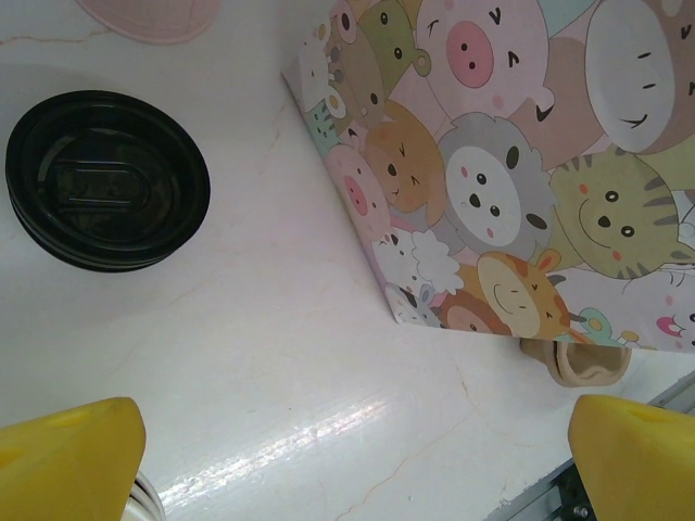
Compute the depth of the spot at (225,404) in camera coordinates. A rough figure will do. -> 271 millimeters
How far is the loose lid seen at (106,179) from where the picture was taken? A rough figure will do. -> 222 millimeters
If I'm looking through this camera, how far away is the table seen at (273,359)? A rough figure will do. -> 289 millimeters
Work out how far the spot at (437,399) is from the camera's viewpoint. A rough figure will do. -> 353 millimeters
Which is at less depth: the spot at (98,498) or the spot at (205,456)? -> the spot at (98,498)
